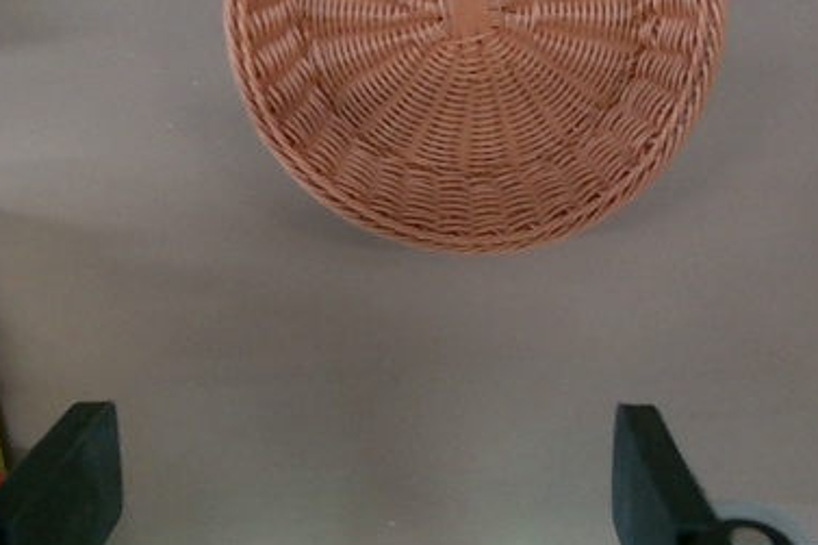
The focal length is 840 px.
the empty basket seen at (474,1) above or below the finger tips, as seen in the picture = above
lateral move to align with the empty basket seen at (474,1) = right by 0.04 meters
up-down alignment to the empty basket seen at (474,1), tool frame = up by 0.08 meters
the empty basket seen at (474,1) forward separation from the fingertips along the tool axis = 0.39 meters
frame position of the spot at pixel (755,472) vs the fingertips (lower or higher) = lower
